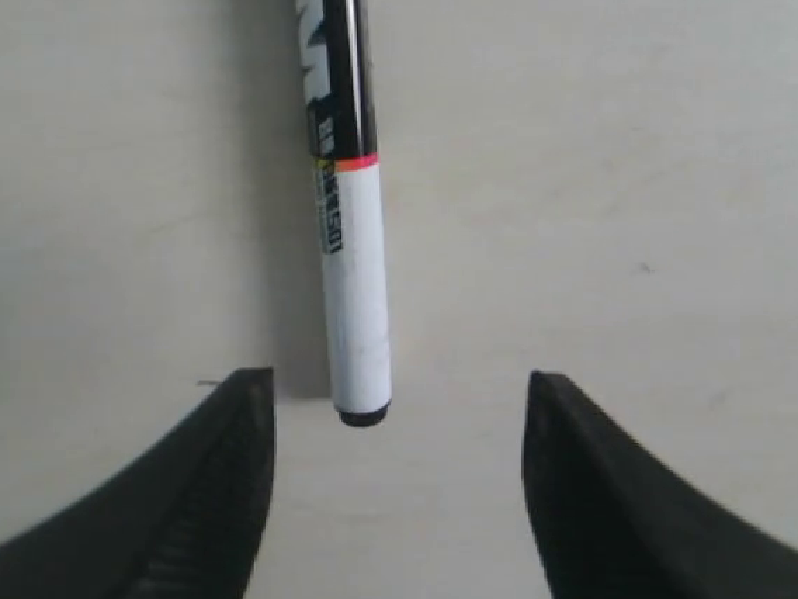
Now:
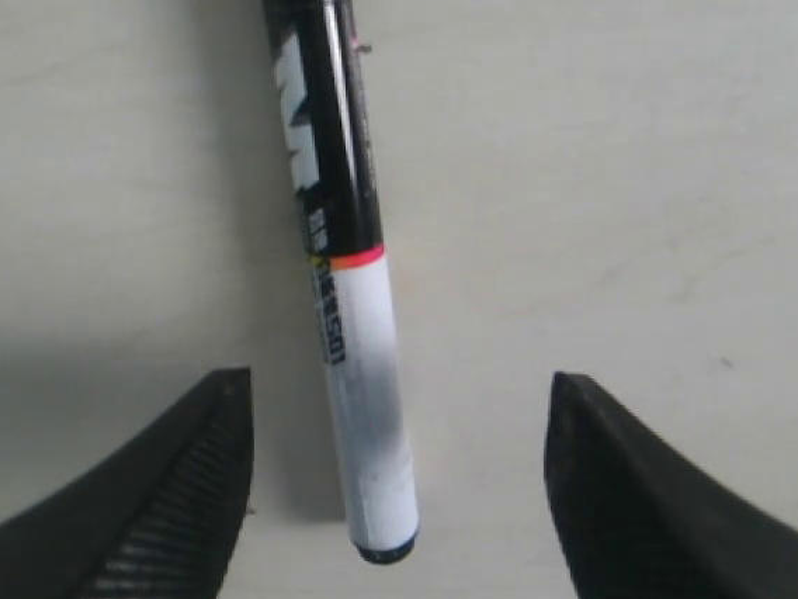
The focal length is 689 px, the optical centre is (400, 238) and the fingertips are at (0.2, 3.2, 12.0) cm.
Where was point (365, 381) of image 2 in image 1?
[357, 268]
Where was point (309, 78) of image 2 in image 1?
[327, 4]
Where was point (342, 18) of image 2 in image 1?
out of view
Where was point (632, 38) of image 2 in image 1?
out of view
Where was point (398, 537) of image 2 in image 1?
[375, 403]
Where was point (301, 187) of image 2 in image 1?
[313, 99]
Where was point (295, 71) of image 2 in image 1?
out of view
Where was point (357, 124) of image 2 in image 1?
[362, 47]
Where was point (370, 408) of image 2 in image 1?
[359, 292]
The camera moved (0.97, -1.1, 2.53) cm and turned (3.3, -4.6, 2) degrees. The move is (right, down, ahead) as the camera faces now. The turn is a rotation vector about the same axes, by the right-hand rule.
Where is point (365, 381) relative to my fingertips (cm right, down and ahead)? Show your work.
Match in image 1: (357, 268)
Lens distortion: small
With the camera's turn undone = (357, 268) rotated by (-3.3, 4.6, -2) degrees = (414, 308)
Parallax in y = 308 − 381 = -73 px
Pixels from centre = 308 − 238 = 70 px
Depth = (focal length × move down − pixels from centre × move ahead) ÷ parallax = (689 × (-1.1) − 70 × 2.53) ÷ (-73) = (-757.9 − 177.1) ÷ (-73) = -935 ÷ (-73) = 12.8 cm
Right of the camera = (x − centre x) × depth ÷ focal length = (365 − 400) × 12.8 ÷ 689 = -0.7 cm
Down from the camera = (y − centre y) × depth ÷ focal length = (381 − 238) × 12.8 ÷ 689 = 2.7 cm
From the fingertips = (right, down, depth) − fingertips = (-0.7, 2.7, 12.8) − (0.2, 3.2, 12.0) = (-0.9, -0.5, 0.8) cm
Between the fingers? maybe
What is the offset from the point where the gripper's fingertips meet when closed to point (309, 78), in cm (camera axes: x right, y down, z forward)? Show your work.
Match in image 1: (327, 4)
Lens distortion: small
With the camera's turn undone = (327, 4) rotated by (-3.3, 4.6, -2) degrees = (376, 50)
Parallax in x = 376 − 309 = 67 px
Pixels from centre = 376 − 400 = -24 px
Depth = (focal length × move right − pixels from centre × move ahead) ÷ parallax = (689 × 0.97 − (-24) × 2.53) ÷ 67 = (668.33 − (-60.72)) ÷ 67 = 729.05 ÷ 67 = 10.9 cm
Right of the camera = (x − centre x) × depth ÷ focal length = (309 − 400) × 10.9 ÷ 689 = -1.4 cm
Down from the camera = (y − centre y) × depth ÷ focal length = (78 − 238) × 10.9 ÷ 689 = -2.5 cm
From the fingertips = (right, down, depth) − fingertips = (-1.4, -2.5, 10.9) − (0.2, 3.2, 12.0) = (-1.6, -5.7, -1.1) cm
Between the fingers? no
